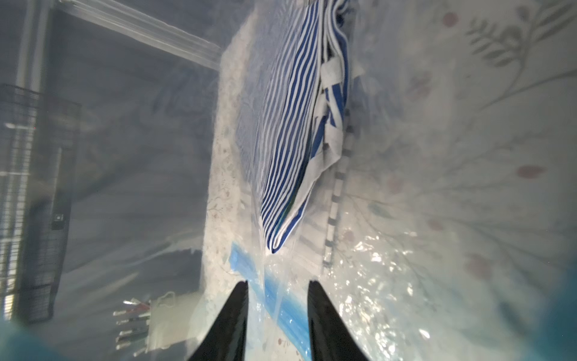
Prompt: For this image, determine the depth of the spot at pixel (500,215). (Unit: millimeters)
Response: 95 mm

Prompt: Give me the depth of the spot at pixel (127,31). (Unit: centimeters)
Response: 49.7 cm

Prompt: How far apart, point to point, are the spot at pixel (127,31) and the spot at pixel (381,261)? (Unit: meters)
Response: 0.690 m

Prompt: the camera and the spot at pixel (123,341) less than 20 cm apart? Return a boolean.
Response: false

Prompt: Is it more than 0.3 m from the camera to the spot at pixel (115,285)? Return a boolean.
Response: true

